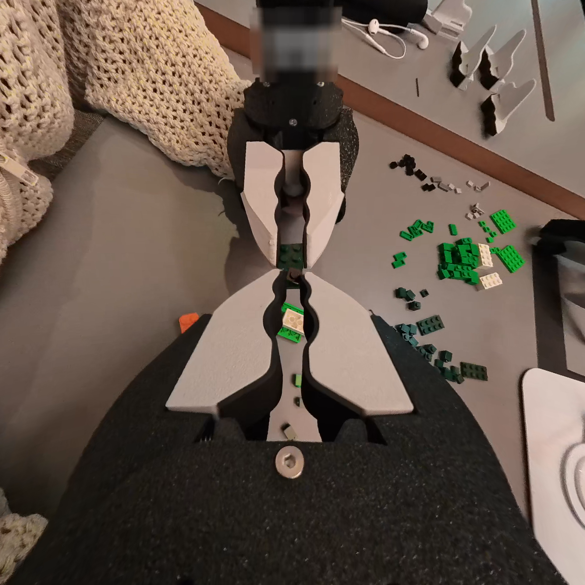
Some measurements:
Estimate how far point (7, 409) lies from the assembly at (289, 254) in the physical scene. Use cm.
The segment joining the assembly at (289, 254) and point (7, 409) has a length of 23.1 cm.
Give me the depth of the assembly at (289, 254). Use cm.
The photo places the assembly at (289, 254) at a depth of 16.2 cm.
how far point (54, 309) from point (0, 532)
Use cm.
From point (54, 309) to point (0, 532) it is 14.1 cm.
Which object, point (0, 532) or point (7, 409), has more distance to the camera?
Between point (0, 532) and point (7, 409), the more distant from the lens is point (7, 409).
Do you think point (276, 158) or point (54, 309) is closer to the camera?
Of point (276, 158) and point (54, 309), the lower depth value goes to point (276, 158).
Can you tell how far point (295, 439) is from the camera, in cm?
Along the camera's viewing axis, point (295, 439) is 21.5 cm out.
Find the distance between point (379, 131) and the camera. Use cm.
The camera depth at point (379, 131) is 35.7 cm.
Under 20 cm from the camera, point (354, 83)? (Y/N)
N
